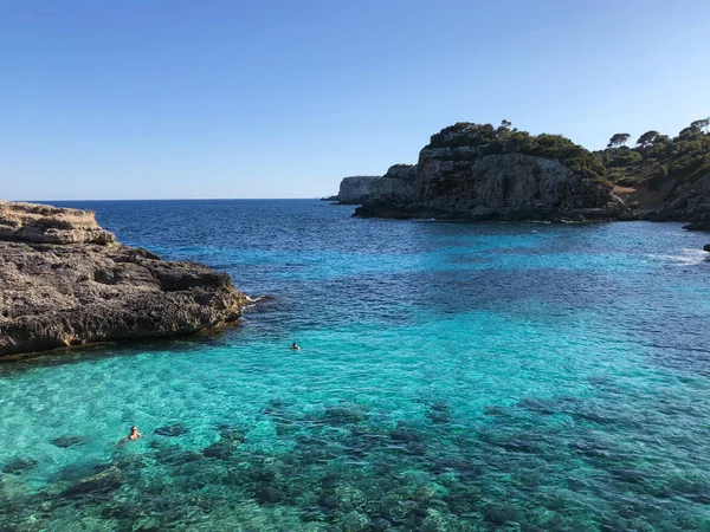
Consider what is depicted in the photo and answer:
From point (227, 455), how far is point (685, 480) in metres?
9.76

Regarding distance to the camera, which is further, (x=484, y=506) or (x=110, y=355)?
(x=110, y=355)

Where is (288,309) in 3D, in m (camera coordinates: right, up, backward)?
(-3.50, -2.26, -25.80)

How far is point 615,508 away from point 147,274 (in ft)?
67.1

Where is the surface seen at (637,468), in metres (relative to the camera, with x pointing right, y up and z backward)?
(6.03, -4.34, -10.55)

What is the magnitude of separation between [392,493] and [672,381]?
10685 mm

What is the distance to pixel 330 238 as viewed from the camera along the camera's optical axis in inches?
2687

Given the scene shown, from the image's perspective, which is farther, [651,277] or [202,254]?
[202,254]

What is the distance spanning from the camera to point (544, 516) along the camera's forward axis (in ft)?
29.7

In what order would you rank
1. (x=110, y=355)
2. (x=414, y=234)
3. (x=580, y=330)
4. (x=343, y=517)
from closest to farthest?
(x=343, y=517) → (x=110, y=355) → (x=580, y=330) → (x=414, y=234)

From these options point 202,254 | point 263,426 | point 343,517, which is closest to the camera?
point 343,517

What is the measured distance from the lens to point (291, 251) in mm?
52438

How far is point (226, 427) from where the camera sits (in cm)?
1282

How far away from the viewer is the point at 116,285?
70.0 feet

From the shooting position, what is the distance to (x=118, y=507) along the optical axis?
938cm

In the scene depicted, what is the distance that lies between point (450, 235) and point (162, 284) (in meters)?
47.6

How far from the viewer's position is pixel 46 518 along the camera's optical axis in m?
9.05

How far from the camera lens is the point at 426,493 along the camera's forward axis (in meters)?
9.74

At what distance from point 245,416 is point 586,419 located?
902 cm

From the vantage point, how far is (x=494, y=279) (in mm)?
34188

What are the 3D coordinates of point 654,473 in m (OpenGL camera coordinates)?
(6.30, -4.36, -10.37)

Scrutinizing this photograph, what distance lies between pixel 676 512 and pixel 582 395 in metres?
5.42

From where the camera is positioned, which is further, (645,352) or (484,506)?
(645,352)
